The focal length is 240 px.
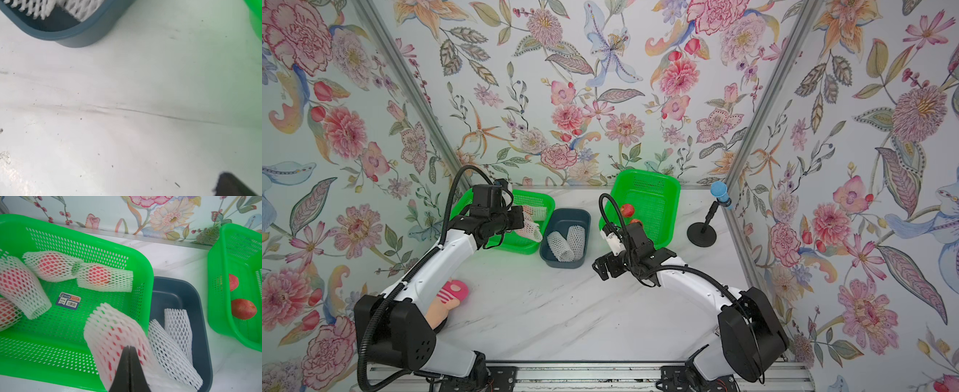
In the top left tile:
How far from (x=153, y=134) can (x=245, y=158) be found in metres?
0.071

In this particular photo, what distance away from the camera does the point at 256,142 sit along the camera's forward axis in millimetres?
215

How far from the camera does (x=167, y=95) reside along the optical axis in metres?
0.224

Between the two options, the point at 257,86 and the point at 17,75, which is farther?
the point at 17,75

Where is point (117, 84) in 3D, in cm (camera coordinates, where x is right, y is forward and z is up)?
(-1.4, 23.0, 1.3)

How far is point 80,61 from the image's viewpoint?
236 millimetres

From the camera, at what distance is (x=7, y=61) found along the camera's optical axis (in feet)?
0.806

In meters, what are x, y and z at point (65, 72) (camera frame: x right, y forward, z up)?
(-0.066, 0.237, 0.024)

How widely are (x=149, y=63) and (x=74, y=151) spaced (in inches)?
4.05

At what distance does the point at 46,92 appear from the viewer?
0.777 ft

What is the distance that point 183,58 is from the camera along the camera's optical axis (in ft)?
0.742

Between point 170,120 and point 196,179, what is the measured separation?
0.149ft

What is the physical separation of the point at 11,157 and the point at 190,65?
7.34 inches

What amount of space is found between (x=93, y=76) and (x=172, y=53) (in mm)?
77

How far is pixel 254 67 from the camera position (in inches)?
8.67

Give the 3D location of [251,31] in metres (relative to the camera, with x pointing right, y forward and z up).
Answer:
(0.104, 0.223, 0.056)

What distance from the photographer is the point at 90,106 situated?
0.231m

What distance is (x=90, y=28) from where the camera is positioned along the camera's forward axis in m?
0.174

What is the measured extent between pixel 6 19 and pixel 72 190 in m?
0.183
